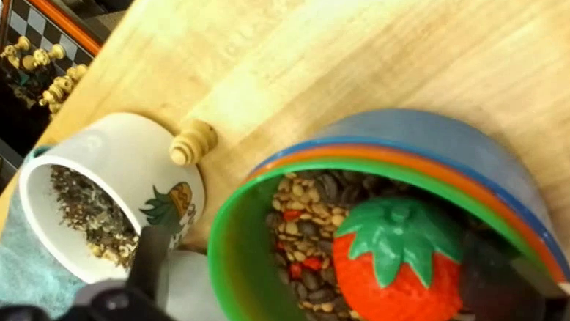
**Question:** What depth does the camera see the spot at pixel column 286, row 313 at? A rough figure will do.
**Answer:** 23 cm

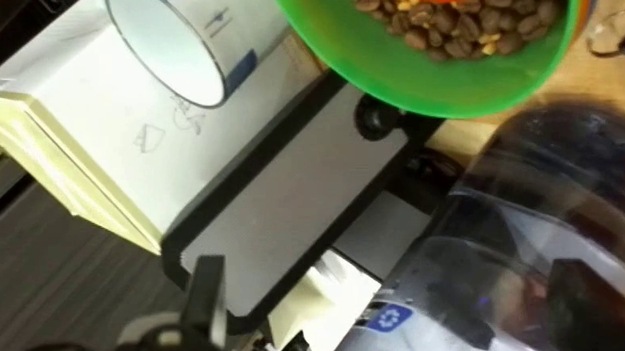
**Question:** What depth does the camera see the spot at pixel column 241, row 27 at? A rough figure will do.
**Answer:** 26 cm

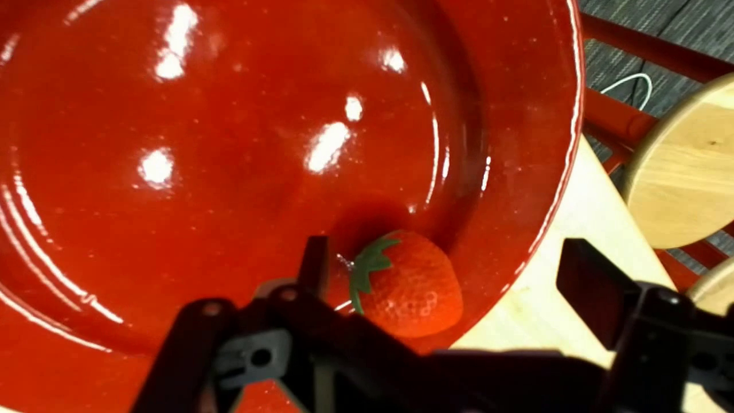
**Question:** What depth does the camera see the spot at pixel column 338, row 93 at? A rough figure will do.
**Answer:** 15 cm

